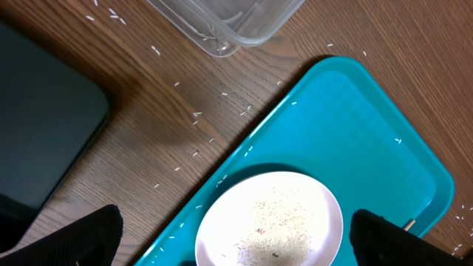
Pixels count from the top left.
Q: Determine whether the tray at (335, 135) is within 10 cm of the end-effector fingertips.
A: No
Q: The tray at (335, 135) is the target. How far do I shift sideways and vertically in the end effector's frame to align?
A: Right 12.2 cm / down 6.0 cm
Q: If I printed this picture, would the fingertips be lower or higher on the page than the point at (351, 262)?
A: Higher
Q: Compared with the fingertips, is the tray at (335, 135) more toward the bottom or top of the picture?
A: Top
